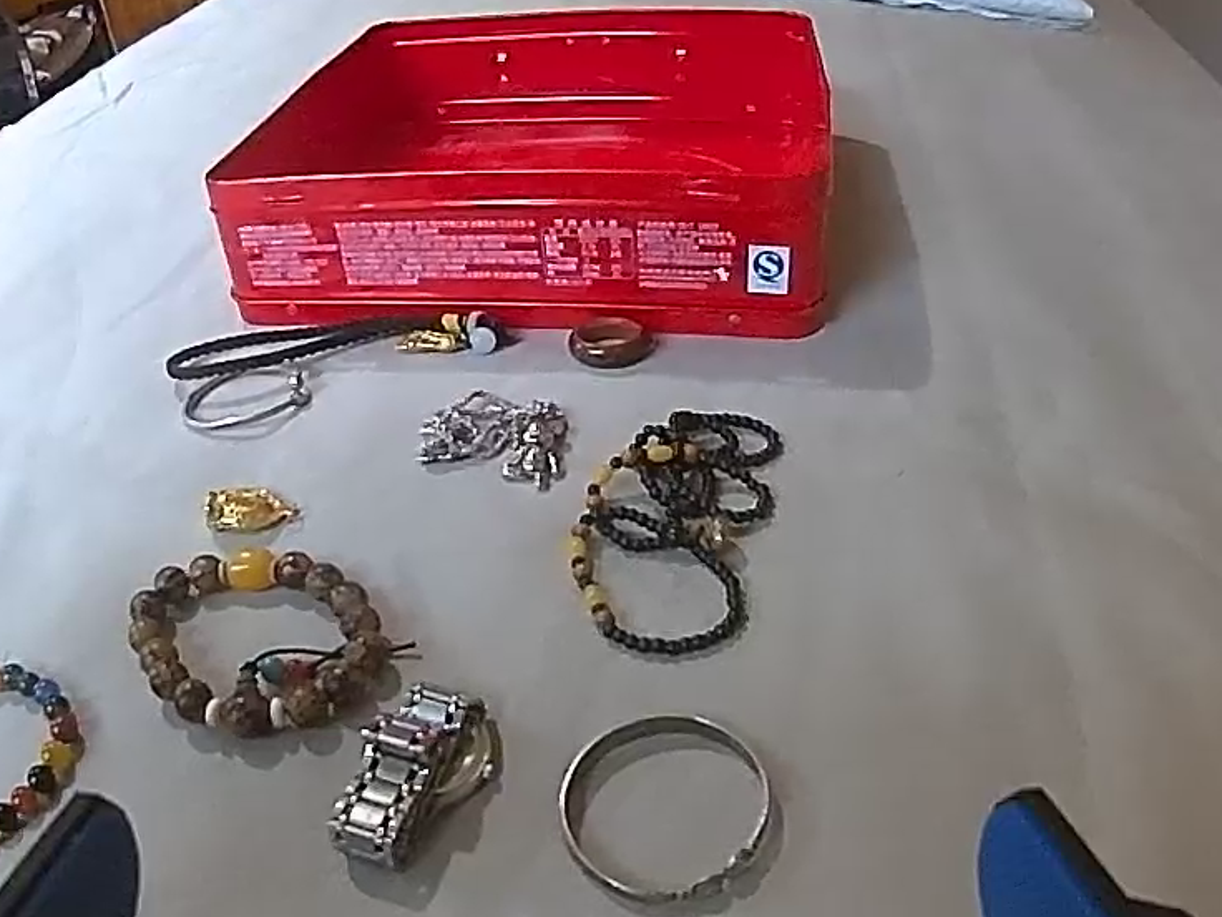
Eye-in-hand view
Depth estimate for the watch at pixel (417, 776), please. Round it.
23 centimetres

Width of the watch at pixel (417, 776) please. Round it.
3 centimetres

